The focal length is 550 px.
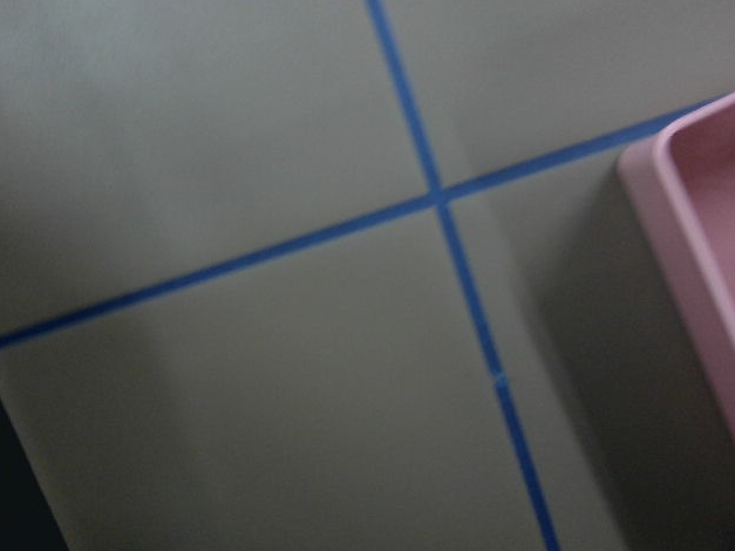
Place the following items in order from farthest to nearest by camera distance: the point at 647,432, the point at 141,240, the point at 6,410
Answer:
the point at 6,410 → the point at 141,240 → the point at 647,432

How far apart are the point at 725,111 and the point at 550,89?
0.387 ft

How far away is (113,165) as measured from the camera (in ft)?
1.331

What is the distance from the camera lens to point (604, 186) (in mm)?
355

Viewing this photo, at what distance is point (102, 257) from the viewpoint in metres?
0.418

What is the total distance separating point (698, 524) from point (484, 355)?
0.190 m

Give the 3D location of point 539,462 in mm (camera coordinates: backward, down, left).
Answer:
(-389, 134, -123)

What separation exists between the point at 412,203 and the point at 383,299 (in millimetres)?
71

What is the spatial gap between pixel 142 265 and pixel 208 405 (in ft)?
0.389

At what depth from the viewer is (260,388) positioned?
0.415 metres

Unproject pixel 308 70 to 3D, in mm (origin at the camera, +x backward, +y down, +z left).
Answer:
(-373, -139, 40)

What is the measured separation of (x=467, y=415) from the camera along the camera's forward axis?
39.2 cm

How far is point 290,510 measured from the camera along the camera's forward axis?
0.426m

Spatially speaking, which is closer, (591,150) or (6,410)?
(591,150)

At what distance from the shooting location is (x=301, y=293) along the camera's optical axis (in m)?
0.398

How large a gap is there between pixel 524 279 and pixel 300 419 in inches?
7.66

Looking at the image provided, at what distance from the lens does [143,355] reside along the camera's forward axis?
426 mm

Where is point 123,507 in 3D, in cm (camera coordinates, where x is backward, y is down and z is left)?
(-45.0, 19.2, 20.2)

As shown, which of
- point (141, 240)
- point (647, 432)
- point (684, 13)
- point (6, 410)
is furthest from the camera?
point (6, 410)

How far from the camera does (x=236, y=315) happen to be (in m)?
0.409

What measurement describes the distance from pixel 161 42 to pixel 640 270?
364 millimetres

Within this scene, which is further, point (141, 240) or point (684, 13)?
point (141, 240)

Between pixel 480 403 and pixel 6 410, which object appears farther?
pixel 6 410
